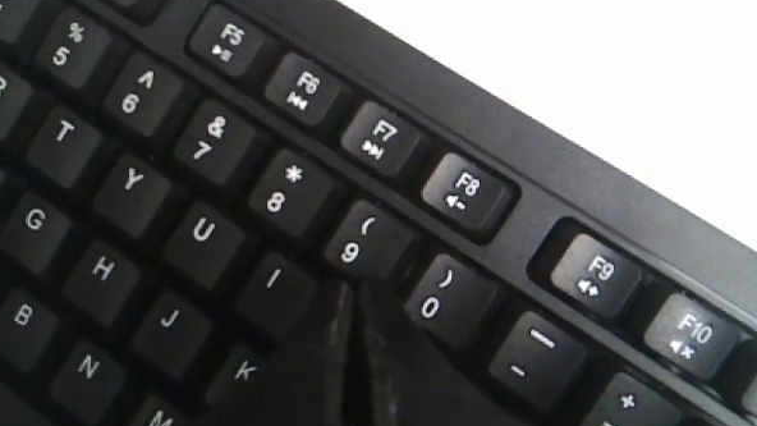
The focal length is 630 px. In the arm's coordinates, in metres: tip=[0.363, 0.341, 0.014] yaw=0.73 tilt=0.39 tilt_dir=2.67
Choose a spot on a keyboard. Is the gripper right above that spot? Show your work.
Keyboard: at (184, 141)
Spot straight below the gripper: (358, 353)
Offset right in the picture ≈ -0.038 m
Offset up in the picture ≈ 0.042 m
Picture right, in the arm's axes = (cos(yaw), sin(yaw)) = (cos(0.73), sin(0.73)) = (0.745, 0.667)
Picture up, in the arm's axes = (-sin(yaw), cos(yaw)) = (-0.667, 0.745)
Move = offset right · picture right + offset up · picture up = -0.038 · (0.745, 0.667) + 0.042 · (-0.667, 0.745) = (-0.056, 0.006) m
Goal = tip + move = (0.363, 0.341) + (-0.056, 0.006) = (0.307, 0.347) m
Distance to move = √((-0.056)² + 0.006²) = 0.056 m
Lined up (within 0.02 m)? 0.056 ≥ 0.02, so no
